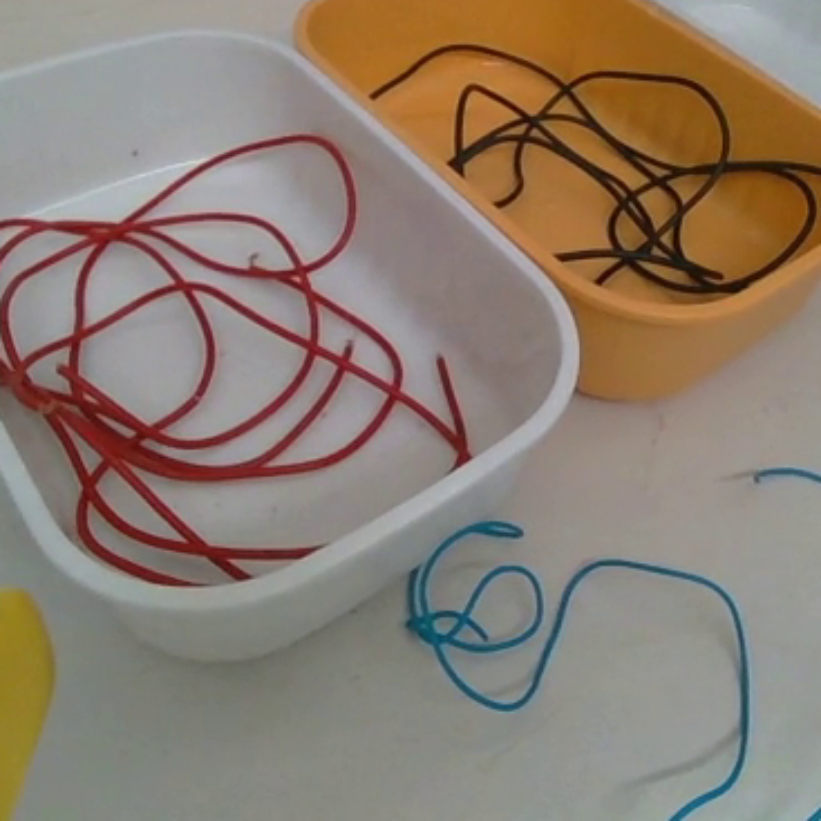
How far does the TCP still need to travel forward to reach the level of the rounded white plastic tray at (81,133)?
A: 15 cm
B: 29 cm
B
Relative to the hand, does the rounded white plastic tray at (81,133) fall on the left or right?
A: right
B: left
B
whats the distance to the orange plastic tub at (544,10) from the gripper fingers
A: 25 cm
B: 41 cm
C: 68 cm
B
